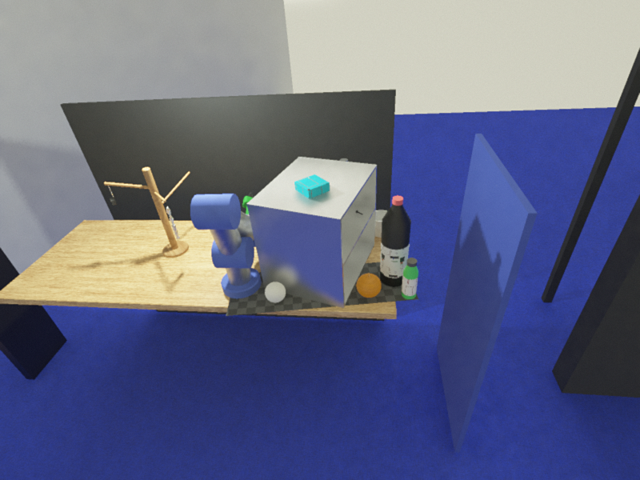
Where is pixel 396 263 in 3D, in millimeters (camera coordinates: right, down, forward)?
(242, 75, 1151)

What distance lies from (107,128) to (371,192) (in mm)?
1238

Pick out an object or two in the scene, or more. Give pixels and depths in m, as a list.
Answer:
- ball (275, 292): 1.146 m
- bottle (410, 279): 1.111 m
- box (312, 186): 1.059 m

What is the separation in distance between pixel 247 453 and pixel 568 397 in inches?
58.98

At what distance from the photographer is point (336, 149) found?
1.57m

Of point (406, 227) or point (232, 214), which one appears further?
point (406, 227)

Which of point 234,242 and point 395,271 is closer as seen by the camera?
point 234,242

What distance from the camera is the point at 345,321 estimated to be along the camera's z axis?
85.62 inches

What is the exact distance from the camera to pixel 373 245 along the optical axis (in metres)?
1.39

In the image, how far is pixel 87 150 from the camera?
5.625ft

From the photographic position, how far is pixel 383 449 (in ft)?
5.16

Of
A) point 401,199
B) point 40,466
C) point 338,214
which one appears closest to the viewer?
point 338,214

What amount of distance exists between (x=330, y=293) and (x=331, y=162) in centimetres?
45.4

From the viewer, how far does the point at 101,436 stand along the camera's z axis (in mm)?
1703

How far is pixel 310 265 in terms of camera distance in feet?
3.59

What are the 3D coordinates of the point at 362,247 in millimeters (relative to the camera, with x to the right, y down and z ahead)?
(163, 29, 1384)

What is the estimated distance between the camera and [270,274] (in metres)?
1.19

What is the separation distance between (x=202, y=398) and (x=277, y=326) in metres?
0.56
